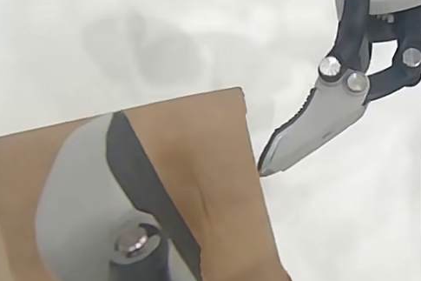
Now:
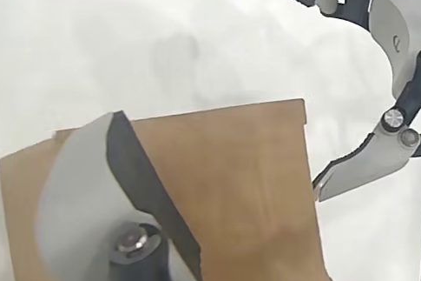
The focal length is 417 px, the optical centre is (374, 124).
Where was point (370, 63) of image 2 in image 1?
hidden
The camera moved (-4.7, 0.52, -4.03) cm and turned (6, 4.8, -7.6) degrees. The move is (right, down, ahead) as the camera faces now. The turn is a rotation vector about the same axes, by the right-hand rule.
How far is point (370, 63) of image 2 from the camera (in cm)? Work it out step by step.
Same point in image 1: hidden, so can't triangulate
Depth ~ 40.6 cm
